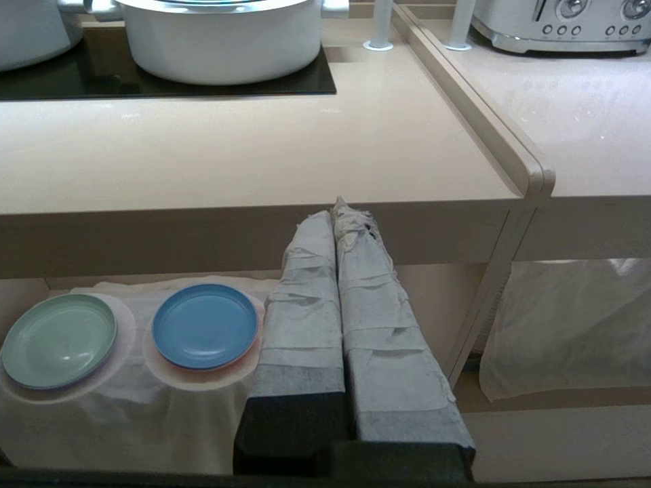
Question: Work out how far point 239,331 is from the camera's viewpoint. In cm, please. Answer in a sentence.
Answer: The estimated depth of point 239,331 from the camera is 80.5 centimeters.

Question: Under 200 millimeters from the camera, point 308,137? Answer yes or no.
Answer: no

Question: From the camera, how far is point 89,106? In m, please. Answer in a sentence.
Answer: The z-distance from the camera to point 89,106 is 0.591 meters.

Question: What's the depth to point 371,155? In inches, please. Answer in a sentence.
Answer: From where the picture was taken, point 371,155 is about 20.3 inches away.

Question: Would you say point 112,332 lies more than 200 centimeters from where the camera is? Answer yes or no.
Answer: no

